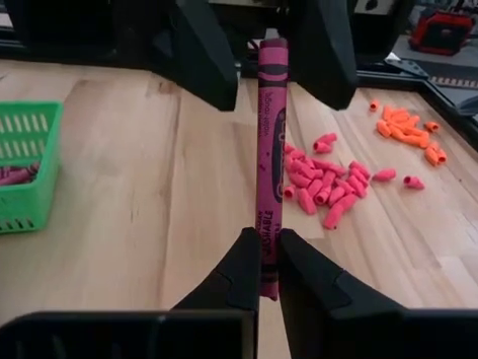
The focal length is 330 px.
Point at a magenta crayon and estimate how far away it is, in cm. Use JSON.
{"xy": [272, 54], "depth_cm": 9.4}
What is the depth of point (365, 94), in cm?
51.6
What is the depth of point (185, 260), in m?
0.253
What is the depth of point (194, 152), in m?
0.356
